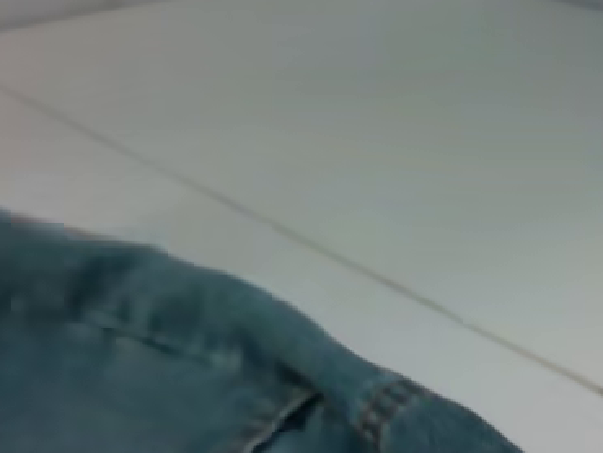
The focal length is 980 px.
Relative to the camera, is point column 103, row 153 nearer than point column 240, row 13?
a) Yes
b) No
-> a) Yes
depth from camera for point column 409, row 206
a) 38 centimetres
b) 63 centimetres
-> b) 63 centimetres
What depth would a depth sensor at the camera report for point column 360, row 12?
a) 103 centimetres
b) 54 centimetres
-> a) 103 centimetres
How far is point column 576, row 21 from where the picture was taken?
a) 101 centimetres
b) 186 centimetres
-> a) 101 centimetres
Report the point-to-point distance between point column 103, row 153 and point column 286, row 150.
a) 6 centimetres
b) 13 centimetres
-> b) 13 centimetres
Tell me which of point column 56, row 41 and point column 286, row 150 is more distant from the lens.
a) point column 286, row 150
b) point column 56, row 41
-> b) point column 56, row 41
